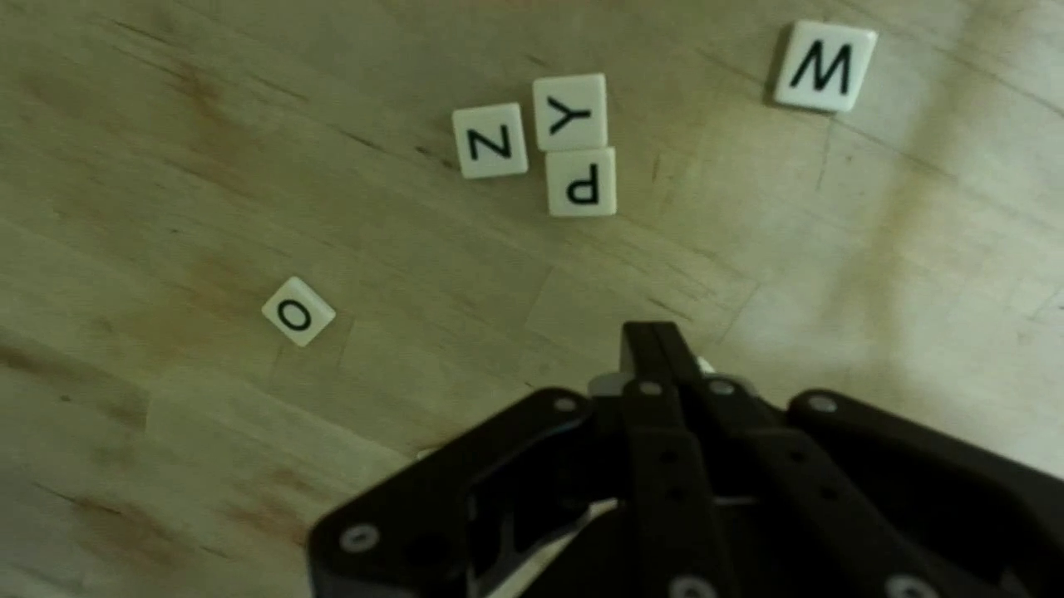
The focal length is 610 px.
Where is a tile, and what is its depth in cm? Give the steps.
Location: (567, 96)
Edges: (568, 76), (573, 150)
Apparent size = sqrt((573 - 568)^2 + (150 - 76)^2) = 74 px
Actual size ≈ 1.9 cm
Depth = focal length * actual size / apparent size = 610 * 1.9 / 74 = 15.7 cm
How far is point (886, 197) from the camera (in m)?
0.161
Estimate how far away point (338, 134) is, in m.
0.177
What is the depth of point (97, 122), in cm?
18.7
